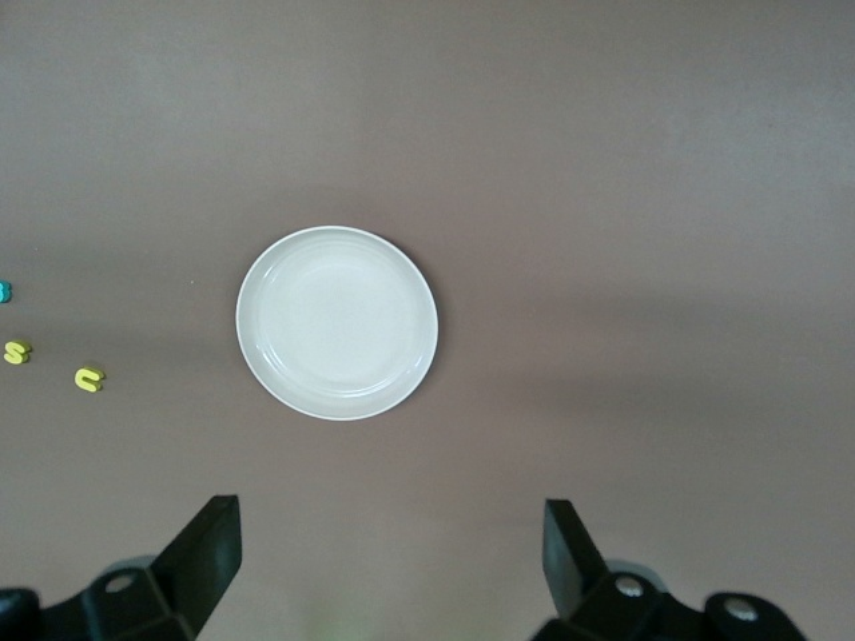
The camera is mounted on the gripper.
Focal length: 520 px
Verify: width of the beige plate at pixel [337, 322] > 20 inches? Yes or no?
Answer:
no
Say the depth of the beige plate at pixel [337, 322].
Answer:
approx. 52.7 centimeters
